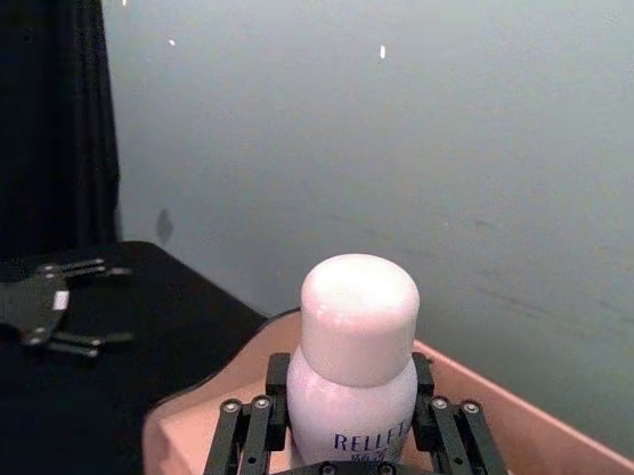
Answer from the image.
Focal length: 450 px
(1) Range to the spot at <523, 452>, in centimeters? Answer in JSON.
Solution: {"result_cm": 29.3}
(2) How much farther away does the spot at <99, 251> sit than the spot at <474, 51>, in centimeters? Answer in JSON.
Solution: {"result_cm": 47.5}
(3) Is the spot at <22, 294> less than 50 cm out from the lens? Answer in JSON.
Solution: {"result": true}
